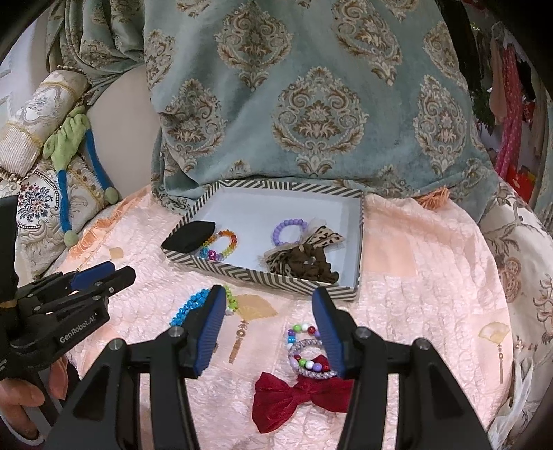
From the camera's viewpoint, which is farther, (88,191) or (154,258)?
(88,191)

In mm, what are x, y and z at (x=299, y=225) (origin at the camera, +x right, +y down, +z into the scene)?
(58, -19, 380)

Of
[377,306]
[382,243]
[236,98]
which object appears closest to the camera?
[377,306]

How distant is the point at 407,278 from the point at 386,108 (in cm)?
34.2

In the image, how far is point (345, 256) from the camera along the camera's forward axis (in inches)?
12.31

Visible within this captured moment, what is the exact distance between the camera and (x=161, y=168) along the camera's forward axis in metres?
0.533

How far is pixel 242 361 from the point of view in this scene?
0.701 feet

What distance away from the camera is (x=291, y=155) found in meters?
0.428

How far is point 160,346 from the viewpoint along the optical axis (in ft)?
0.216

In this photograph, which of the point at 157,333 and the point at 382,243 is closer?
the point at 157,333

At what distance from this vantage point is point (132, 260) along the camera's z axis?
1.272 ft

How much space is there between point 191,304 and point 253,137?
370 millimetres

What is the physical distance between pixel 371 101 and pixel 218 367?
0.535m

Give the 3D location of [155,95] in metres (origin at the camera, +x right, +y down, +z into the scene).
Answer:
(-0.280, -0.351, 0.386)

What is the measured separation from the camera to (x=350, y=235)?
34.2 centimetres

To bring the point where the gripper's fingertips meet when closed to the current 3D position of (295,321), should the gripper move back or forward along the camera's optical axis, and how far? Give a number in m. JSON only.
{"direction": "forward", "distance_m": 0.119}

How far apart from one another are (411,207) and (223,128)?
453 millimetres

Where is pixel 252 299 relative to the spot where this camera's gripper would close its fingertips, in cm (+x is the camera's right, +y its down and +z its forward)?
(-2.1, 5.1, 15.6)

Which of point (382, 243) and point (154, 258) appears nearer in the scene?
point (382, 243)

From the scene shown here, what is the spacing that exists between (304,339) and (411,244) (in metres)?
0.247

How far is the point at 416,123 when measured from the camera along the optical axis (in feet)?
1.065

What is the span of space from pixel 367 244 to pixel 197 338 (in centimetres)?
31.8

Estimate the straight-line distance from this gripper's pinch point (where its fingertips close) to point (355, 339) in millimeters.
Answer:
67

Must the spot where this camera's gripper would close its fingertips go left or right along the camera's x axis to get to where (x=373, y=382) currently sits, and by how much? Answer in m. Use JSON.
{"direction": "right", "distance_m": 0.032}

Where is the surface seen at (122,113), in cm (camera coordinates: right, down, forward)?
(-52.5, -44.5, 53.4)

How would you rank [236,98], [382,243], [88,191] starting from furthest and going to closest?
[88,191], [236,98], [382,243]

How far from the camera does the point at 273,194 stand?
0.451m
